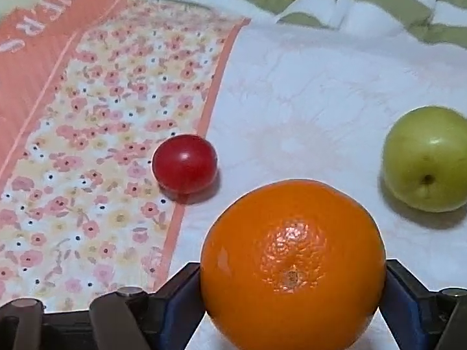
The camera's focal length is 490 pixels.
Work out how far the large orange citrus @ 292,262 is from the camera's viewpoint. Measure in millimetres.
126 mm
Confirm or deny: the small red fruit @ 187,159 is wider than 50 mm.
nope
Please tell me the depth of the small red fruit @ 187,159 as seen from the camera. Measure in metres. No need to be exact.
0.24 m
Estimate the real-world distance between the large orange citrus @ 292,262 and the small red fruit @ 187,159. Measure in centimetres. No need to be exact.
13 cm
